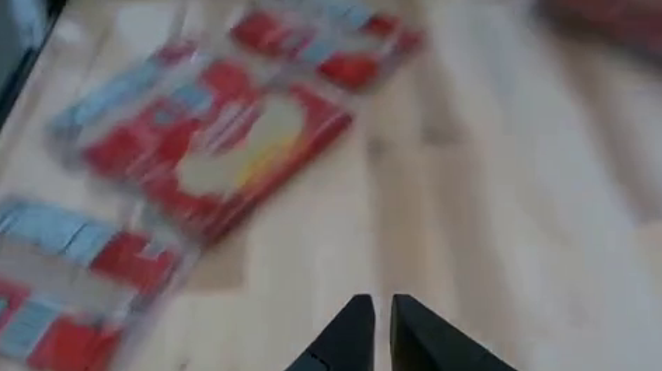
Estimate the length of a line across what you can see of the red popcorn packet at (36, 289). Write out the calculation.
Physical size ≈ 11.0 cm
Opposite edges: (12, 357), (65, 210)
Size in pixels = √((65 - 12)² + (357 - 210)²) = 156 px
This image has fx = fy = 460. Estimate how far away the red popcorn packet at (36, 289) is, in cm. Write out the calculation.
Distance = focal length · physical size / size in pixels = 460 · 11.0 / 156 = 32.4 cm
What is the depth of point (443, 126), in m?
0.362
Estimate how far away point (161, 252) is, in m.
0.313
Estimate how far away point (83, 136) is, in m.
0.363
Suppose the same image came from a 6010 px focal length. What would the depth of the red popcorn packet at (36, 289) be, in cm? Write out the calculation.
Distance = focal length · physical size / size in pixels = 6010 · 11.0 / 156 = 423.8 cm
